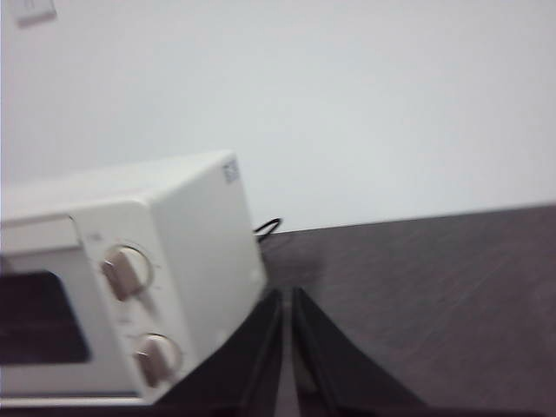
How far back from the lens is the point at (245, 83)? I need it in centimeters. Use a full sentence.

The range from the camera to the point at (245, 83) is 68.0 cm.

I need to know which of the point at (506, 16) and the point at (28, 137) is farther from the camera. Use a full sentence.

Of the point at (506, 16) and the point at (28, 137), the camera is farther from the point at (28, 137).

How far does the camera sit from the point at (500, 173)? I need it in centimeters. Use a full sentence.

The camera is separated from the point at (500, 173) by 66.3 cm.

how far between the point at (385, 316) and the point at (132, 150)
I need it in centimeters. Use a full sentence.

The 3D distance between the point at (385, 316) and the point at (132, 150) comes to 55.6 cm.

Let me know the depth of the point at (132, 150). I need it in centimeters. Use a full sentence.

From the look of it, the point at (132, 150) is 74.7 cm from the camera.

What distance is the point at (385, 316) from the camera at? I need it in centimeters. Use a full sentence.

The estimated depth of the point at (385, 316) from the camera is 44.1 cm.

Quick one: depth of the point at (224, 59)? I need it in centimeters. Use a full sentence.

The point at (224, 59) appears at a camera distance of 67.0 cm.

